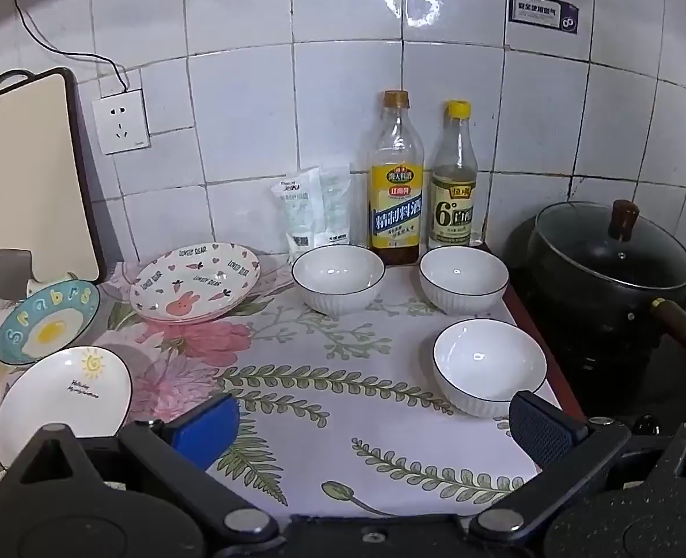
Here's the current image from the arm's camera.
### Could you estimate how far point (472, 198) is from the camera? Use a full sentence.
The depth at point (472, 198) is 0.610 m.

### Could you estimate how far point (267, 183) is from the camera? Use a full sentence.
The depth at point (267, 183) is 0.645 m.

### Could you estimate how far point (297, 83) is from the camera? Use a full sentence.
The depth at point (297, 83) is 0.562 m.

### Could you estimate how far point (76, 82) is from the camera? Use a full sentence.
The depth at point (76, 82) is 0.521 m.

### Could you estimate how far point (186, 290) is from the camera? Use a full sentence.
The depth at point (186, 290) is 0.618 m.

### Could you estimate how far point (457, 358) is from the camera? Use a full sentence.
The depth at point (457, 358) is 0.443 m.

